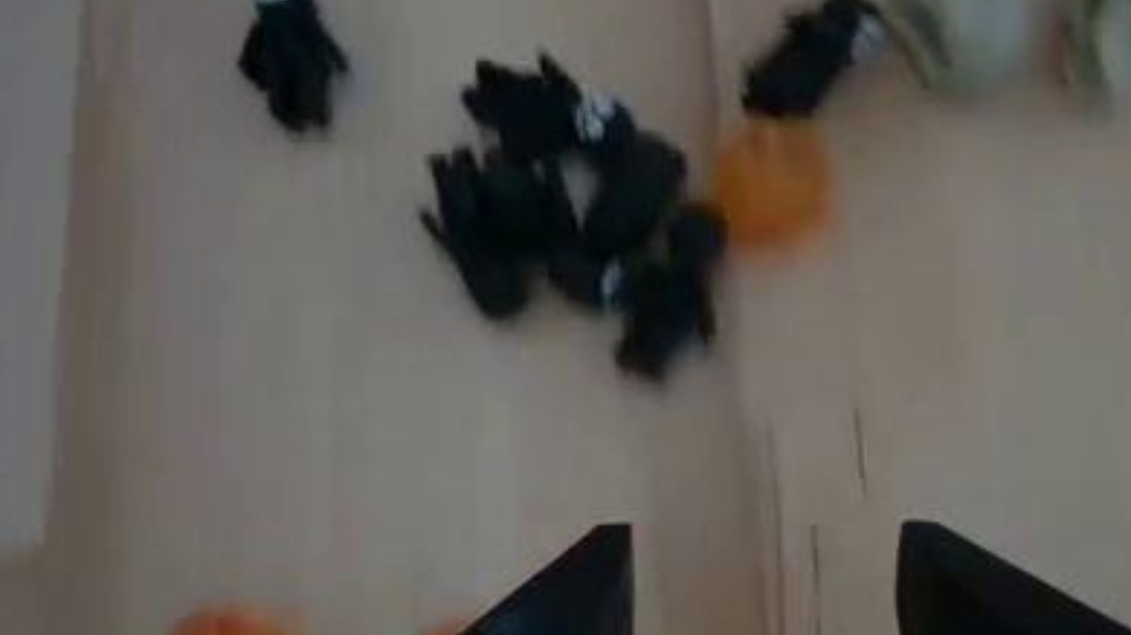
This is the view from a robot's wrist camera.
> Looking at this photo, what's the depth of the small translucent orange pumpkin trinket at (772,163), in inches? Use a full sentence.
The camera is separated from the small translucent orange pumpkin trinket at (772,163) by 7.1 inches.
> I'd like to know the width of the small translucent orange pumpkin trinket at (772,163). Measure in inches. Use a full sentence.
For the small translucent orange pumpkin trinket at (772,163), the width is 0.8 inches.
